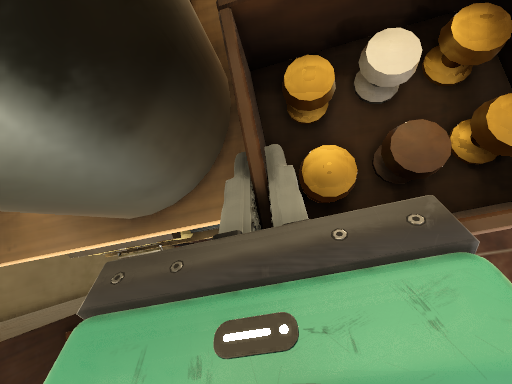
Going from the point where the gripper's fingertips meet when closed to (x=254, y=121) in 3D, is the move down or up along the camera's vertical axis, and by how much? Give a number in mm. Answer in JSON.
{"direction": "up", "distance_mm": 18}

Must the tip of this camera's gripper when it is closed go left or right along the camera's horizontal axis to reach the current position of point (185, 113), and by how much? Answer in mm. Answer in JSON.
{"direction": "left", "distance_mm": 51}

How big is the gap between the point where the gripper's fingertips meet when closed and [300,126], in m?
0.05

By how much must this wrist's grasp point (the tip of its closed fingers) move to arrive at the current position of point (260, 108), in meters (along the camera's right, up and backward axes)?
(0.000, 0.047, -0.035)

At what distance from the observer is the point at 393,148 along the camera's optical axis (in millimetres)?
142

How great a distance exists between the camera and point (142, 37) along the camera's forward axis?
0.12 meters

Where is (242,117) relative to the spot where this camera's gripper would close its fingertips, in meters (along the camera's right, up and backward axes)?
(-0.011, 0.020, 0.031)

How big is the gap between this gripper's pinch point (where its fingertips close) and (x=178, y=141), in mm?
61

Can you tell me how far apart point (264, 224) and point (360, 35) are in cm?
17.0

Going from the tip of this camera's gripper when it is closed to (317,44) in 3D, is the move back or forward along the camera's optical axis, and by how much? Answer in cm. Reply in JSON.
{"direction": "forward", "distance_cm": 2.7}

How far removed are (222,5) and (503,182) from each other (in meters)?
0.21

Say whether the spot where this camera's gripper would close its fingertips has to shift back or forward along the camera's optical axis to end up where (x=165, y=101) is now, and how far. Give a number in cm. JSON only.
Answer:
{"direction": "back", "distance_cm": 1.8}

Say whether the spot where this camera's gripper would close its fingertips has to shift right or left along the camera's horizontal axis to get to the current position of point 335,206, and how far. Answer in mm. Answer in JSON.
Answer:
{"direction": "right", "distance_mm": 54}

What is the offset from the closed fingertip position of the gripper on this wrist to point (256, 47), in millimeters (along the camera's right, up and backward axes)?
(-3, 86, -18)

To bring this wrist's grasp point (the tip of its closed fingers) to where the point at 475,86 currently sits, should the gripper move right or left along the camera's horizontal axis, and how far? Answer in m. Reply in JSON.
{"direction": "right", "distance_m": 0.152}

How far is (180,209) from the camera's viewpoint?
0.788 ft

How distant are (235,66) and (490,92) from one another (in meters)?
0.18

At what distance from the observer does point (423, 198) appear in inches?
2.87

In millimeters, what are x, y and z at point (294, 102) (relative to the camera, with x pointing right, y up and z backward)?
(25, 59, -162)

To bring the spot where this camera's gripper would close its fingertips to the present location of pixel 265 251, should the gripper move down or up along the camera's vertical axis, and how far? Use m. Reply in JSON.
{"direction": "down", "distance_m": 0.038}
